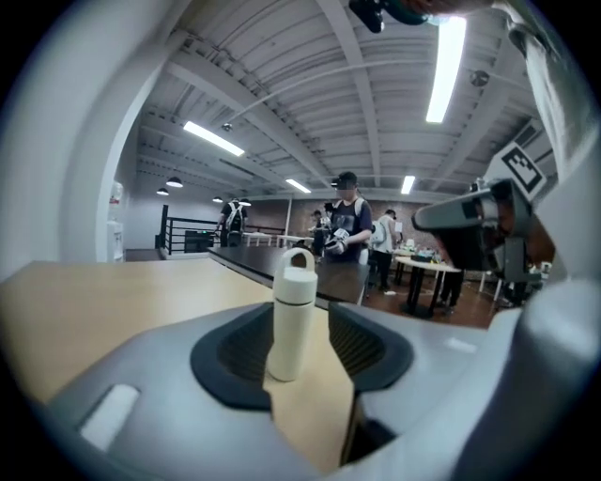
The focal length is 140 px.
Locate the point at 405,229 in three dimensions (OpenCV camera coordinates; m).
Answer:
(3.243, -0.166, 3.870)

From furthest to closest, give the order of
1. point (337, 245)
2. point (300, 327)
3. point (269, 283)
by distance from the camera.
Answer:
point (337, 245)
point (269, 283)
point (300, 327)

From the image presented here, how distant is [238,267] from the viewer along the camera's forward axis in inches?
31.85

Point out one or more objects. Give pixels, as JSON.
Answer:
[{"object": "cup", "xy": [292, 317]}]

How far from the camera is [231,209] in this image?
2.51m

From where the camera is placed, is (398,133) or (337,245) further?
(398,133)

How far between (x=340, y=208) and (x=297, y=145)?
2.04 meters

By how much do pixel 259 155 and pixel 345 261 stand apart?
355.3 cm

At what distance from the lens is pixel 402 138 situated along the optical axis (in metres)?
1.98

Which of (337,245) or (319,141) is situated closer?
(337,245)

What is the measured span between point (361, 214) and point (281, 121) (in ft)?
7.17

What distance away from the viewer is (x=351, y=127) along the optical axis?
2.08 metres

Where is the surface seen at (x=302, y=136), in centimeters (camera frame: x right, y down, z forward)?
(1.5, -201.3, 254.8)

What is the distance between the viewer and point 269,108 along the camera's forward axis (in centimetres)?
179.3

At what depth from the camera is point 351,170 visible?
3770 millimetres

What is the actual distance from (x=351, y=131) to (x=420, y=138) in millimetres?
1301

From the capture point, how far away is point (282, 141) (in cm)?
223.9

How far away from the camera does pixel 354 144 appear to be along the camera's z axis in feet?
8.37
